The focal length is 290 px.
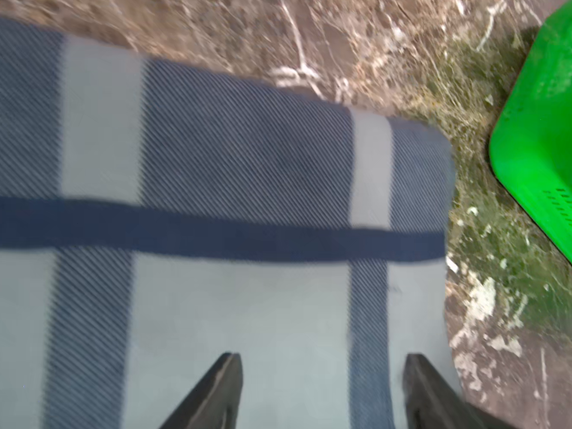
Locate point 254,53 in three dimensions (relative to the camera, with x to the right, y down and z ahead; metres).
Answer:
(-0.019, -0.097, 0.187)

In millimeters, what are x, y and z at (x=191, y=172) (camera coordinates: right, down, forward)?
(-48, -21, 157)

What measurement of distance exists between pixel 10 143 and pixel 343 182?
0.159 meters

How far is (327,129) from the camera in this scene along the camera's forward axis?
0.581 ft

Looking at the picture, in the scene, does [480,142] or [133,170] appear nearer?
[133,170]

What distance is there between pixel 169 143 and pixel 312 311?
11.7 centimetres

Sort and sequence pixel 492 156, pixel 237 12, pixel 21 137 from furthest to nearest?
pixel 492 156
pixel 237 12
pixel 21 137

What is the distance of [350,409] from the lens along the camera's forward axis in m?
0.180

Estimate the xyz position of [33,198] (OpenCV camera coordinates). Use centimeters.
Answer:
(-10.8, -0.7, 14.1)

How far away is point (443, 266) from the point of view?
21.0cm

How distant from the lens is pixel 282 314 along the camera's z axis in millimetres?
169

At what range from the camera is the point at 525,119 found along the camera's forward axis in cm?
20.2

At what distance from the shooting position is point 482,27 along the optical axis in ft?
0.811

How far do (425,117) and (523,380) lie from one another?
25.2 centimetres

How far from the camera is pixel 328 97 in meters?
0.201

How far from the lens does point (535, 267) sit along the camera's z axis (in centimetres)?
26.0

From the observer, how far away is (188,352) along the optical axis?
15.7 centimetres

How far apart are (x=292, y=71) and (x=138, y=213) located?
12.6 cm

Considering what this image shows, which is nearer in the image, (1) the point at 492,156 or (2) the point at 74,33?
(2) the point at 74,33

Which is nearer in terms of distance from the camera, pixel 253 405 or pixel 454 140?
pixel 253 405

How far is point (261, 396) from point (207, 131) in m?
0.139

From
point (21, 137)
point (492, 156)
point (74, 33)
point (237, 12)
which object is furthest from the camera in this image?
point (492, 156)

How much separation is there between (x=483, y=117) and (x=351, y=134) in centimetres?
15.9
